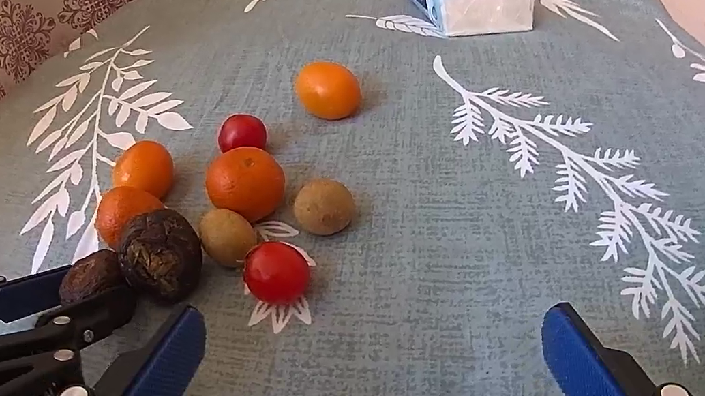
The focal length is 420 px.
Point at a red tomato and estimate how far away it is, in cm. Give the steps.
Pixel: (277, 272)
Edges: (243, 272), (309, 272)
Span in pixels = 309 − 243 = 66 px
Physical span ≈ 2.8 cm
Depth = focal length × physical span / span in pixels = 420 × 2.8 / 66 = 17.8 cm
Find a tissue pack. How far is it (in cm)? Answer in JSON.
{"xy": [462, 4], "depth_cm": 32.9}
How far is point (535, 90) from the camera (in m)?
0.28
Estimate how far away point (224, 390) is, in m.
0.14
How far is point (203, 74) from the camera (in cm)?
33.4
